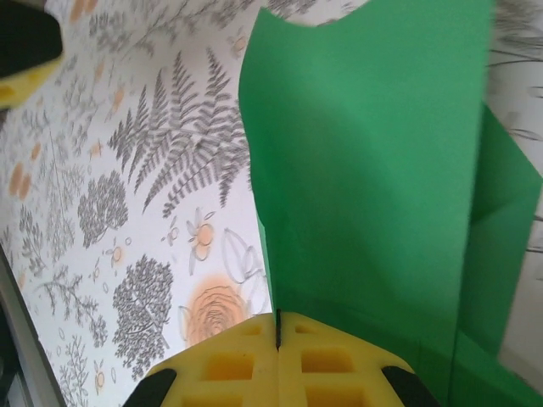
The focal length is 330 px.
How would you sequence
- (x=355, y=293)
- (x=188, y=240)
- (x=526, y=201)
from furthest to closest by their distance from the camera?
(x=188, y=240) > (x=355, y=293) > (x=526, y=201)

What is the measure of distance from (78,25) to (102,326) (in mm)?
317

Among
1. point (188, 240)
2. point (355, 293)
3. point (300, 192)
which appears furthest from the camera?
point (188, 240)

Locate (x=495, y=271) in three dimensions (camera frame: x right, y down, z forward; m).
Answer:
(0.058, 0.018, 0.086)

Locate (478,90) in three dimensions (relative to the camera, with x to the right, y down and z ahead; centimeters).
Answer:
(5.6, -3.1, 9.0)

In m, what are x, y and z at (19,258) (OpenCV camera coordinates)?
(-0.244, 0.053, 0.315)

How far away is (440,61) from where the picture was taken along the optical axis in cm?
9.7

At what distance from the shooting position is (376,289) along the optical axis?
0.336 ft

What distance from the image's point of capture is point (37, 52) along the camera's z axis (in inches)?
4.28

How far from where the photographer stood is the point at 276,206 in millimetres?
134

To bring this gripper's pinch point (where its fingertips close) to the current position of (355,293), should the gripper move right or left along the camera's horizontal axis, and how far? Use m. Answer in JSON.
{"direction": "right", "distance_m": 0.025}

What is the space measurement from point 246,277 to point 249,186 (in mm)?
40

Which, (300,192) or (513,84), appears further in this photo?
(300,192)

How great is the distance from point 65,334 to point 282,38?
23.7cm

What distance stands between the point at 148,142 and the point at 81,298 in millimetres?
118

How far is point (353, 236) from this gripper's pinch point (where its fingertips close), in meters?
0.04

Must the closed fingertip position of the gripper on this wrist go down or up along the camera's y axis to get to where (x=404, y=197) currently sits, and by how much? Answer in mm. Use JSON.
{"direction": "up", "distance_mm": 37}

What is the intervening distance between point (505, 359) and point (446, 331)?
1.4 cm

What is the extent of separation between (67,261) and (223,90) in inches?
7.19

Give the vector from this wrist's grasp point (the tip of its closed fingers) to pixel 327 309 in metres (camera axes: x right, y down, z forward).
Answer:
(0.017, 0.000, 0.019)

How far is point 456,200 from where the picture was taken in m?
0.09

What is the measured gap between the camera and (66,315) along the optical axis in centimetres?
23.2

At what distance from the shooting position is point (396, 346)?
0.315 ft

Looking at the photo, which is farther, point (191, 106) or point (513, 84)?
point (191, 106)

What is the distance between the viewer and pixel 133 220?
20.2 centimetres

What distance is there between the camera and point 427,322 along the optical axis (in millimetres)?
91

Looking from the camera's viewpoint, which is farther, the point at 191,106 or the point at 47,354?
the point at 47,354
